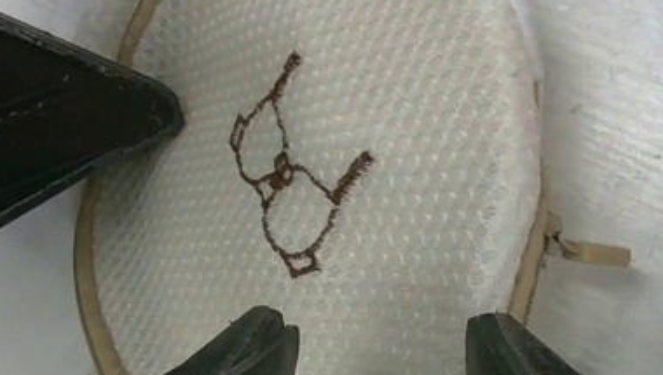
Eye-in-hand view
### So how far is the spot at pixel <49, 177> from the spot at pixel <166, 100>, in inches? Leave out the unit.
1.5

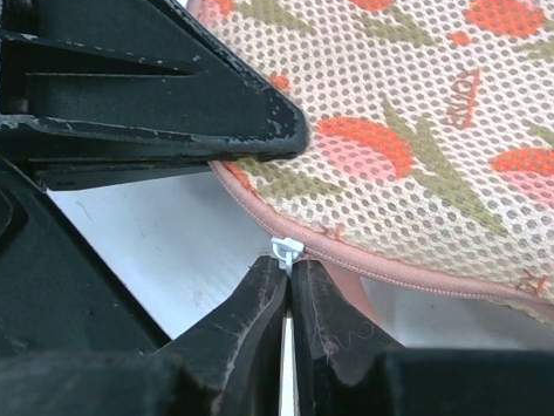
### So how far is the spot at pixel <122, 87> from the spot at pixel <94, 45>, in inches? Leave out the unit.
0.5

